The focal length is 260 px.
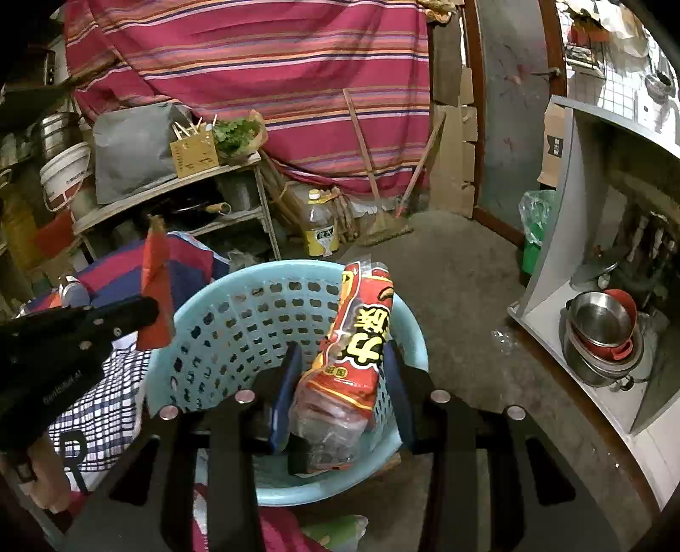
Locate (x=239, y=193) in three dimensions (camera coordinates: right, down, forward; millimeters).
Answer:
(-354, -296, 831)

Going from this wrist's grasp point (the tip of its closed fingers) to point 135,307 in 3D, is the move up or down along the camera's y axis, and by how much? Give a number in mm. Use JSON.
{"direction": "up", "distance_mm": 19}

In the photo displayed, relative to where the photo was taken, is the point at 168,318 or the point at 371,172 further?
the point at 371,172

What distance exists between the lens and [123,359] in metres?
0.196

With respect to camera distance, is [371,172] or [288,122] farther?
[371,172]

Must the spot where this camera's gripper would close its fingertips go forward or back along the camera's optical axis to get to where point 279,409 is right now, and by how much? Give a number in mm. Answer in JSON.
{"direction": "back", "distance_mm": 53}

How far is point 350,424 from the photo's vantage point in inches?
3.98

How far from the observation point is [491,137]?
3.588ft

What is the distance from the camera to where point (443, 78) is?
42.88 inches

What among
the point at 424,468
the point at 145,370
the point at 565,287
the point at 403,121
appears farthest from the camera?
the point at 403,121

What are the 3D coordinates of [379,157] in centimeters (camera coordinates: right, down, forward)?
(20.7, -65.5, 129.5)

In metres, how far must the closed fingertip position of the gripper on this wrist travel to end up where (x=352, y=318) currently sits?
0.018

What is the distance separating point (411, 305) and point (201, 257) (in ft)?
2.474

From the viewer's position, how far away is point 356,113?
1145mm

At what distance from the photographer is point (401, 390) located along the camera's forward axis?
0.086m

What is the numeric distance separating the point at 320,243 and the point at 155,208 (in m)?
0.727

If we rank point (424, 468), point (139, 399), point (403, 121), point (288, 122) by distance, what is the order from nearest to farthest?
point (139, 399)
point (424, 468)
point (288, 122)
point (403, 121)

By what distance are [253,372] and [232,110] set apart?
111.1 centimetres

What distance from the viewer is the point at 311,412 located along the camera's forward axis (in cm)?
10.3

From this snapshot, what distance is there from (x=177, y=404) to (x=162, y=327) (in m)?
0.100

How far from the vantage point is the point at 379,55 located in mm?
978

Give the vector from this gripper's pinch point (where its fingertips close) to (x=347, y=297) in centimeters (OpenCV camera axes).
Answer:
(0.2, -2.6, 1.7)

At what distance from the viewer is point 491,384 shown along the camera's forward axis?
65.9 cm

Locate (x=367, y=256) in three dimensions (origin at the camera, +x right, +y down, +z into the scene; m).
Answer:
(0.126, -0.105, 1.236)

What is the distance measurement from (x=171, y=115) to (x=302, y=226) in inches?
29.21

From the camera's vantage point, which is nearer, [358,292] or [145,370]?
[358,292]

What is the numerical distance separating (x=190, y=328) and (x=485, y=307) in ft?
3.217
